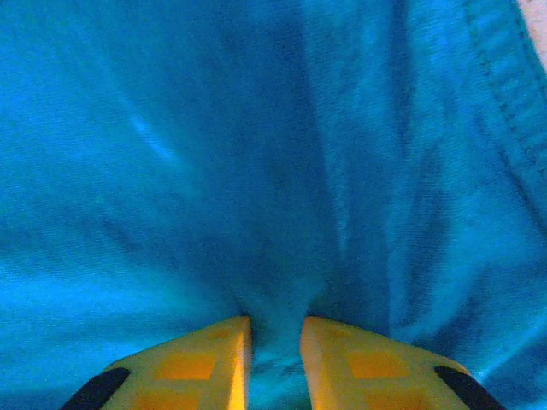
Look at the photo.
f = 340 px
Q: The spot at pixel x=173, y=375 further away than the spot at pixel x=41, y=394? Answer yes or no.
A: No
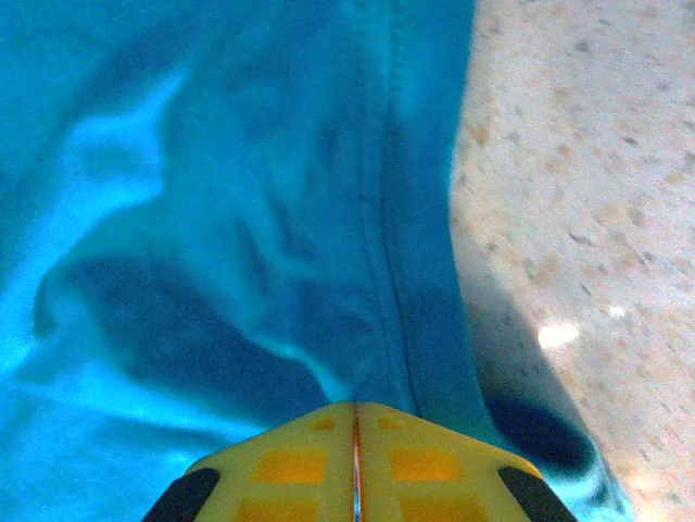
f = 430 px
Q: The spot at pixel x=242, y=261 further away than the spot at pixel x=345, y=415? Answer yes or no.
A: Yes
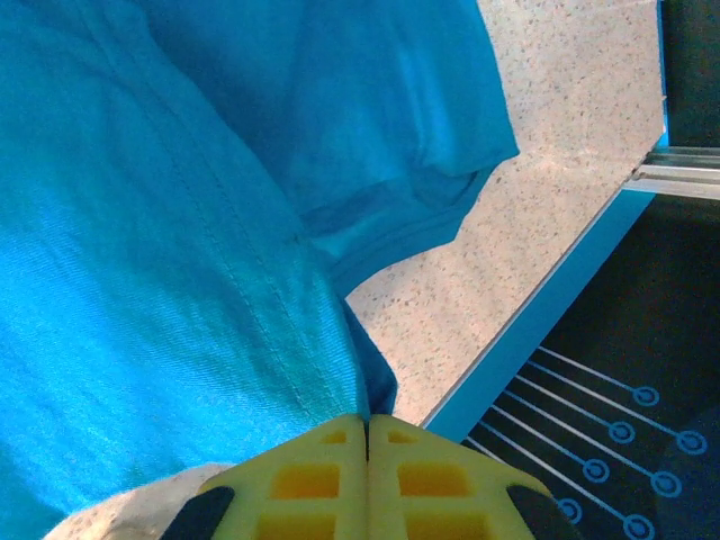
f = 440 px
Q: The spot at pixel x=398, y=483 further away than the spot at pixel x=511, y=224? Answer yes or no.
A: No
